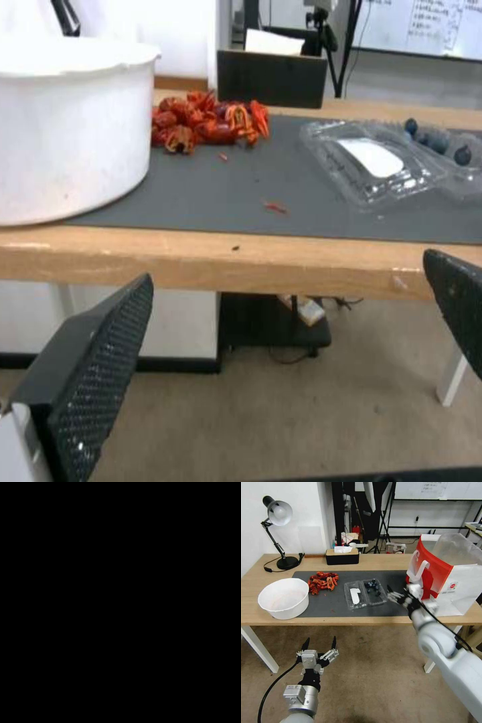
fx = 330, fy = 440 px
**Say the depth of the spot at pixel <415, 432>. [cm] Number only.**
103.9

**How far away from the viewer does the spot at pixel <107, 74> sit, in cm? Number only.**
24.5

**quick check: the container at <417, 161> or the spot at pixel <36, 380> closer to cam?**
spot at pixel <36, 380>

